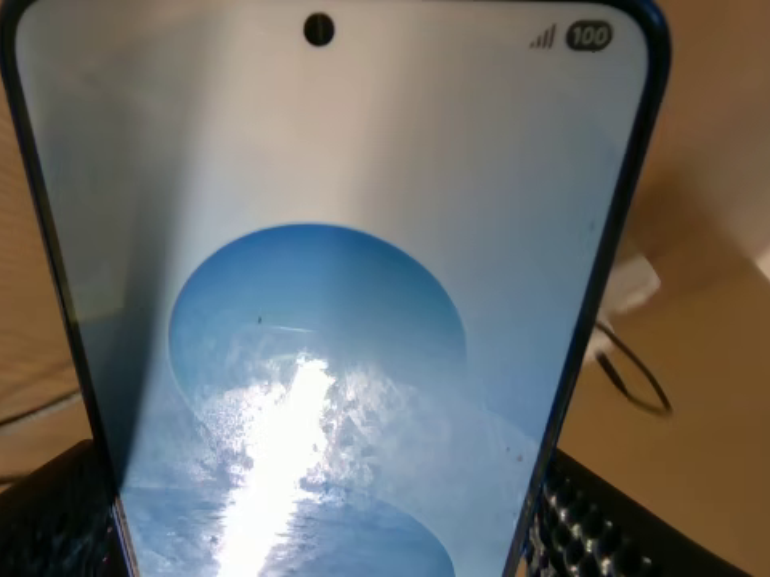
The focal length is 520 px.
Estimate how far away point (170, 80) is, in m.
0.062
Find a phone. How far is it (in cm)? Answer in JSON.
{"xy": [331, 170], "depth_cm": 6.5}
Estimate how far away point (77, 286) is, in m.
0.074
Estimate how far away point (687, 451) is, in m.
0.758
